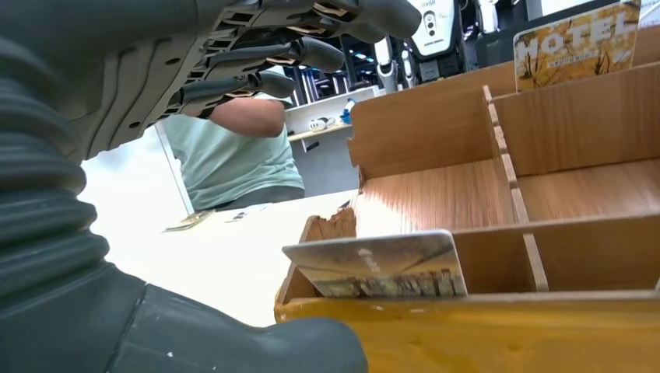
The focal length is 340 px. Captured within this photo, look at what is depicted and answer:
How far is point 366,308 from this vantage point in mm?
120
